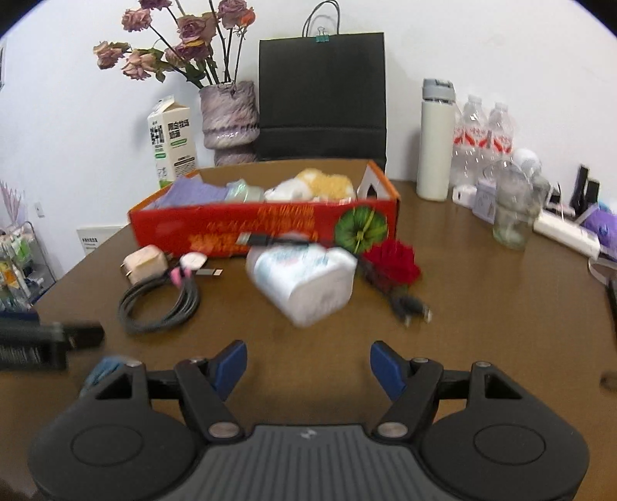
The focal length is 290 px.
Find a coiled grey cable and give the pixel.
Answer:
(158, 305)

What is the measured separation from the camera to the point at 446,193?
0.492 m

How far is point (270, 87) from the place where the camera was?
18.51 inches

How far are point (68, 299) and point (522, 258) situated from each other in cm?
62.4

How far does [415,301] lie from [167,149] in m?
0.528

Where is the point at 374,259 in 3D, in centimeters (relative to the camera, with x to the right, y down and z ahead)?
(6.4, -1.8, 28.3)

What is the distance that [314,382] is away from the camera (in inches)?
7.62

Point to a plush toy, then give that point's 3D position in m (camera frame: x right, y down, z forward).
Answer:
(320, 187), at (0.016, -0.137, 0.422)

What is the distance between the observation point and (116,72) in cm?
56.0

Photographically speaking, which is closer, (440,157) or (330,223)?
(330,223)

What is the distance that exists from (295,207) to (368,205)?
7.5cm

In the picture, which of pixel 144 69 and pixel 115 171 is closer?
pixel 144 69

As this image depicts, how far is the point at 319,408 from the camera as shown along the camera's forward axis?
17.5 centimetres

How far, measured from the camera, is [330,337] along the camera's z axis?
0.229 metres

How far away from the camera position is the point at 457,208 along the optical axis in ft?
1.538

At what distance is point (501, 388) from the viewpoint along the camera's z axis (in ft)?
0.232

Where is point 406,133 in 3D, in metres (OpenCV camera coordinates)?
(0.217, -0.326, 0.563)

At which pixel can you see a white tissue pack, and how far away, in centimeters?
[305,283], 22.4 centimeters

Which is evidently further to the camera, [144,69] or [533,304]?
[144,69]

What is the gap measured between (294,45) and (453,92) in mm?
311

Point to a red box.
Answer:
(266, 224)
